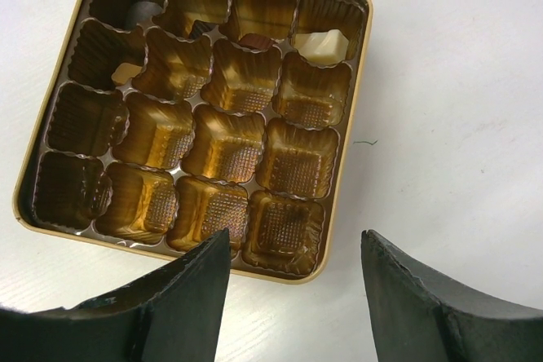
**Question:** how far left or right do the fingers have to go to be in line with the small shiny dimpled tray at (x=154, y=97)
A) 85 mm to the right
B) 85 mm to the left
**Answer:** B) 85 mm to the left

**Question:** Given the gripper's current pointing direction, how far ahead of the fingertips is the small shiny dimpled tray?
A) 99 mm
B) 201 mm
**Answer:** A) 99 mm

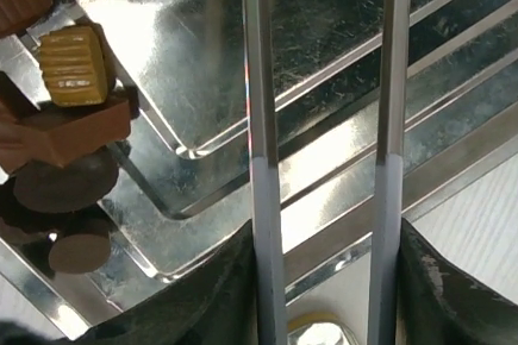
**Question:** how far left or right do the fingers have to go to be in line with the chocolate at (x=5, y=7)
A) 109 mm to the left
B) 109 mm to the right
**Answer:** A) 109 mm to the left

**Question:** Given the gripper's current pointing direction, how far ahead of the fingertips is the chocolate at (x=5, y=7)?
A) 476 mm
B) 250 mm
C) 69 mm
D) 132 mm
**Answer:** C) 69 mm

